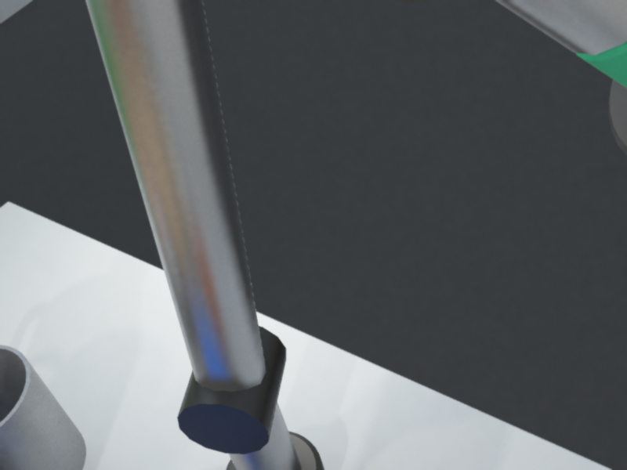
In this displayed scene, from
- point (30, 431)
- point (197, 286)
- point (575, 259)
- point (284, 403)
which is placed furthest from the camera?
point (575, 259)

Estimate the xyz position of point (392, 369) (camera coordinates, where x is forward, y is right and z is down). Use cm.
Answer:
(147.4, 15.5, 26.5)

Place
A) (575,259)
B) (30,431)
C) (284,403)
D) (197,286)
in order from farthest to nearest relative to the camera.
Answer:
1. (575,259)
2. (284,403)
3. (30,431)
4. (197,286)

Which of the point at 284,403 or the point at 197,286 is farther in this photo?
the point at 284,403

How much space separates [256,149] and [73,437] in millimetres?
1575

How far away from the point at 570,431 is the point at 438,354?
0.938 feet

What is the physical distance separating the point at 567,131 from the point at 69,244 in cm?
146.6

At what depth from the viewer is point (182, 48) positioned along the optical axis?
0.265 m

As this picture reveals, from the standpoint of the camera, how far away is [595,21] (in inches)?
7.63

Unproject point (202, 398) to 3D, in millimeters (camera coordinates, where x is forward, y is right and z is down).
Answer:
(406, -60, 89)

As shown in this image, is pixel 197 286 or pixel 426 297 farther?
pixel 426 297

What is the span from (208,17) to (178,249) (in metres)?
2.567

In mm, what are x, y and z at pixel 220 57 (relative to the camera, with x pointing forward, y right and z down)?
(2512, -312, -596)

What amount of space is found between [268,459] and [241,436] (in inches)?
1.90

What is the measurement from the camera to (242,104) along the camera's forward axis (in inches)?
89.58

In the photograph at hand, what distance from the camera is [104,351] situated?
0.662 m

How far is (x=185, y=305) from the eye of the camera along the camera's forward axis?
361 mm

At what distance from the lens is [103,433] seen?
23.55 inches

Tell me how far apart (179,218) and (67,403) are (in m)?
0.375

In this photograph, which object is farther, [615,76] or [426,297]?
[426,297]

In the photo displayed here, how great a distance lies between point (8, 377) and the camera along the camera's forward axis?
573 millimetres

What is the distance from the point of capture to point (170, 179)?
0.302 metres

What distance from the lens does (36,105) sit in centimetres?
250.6
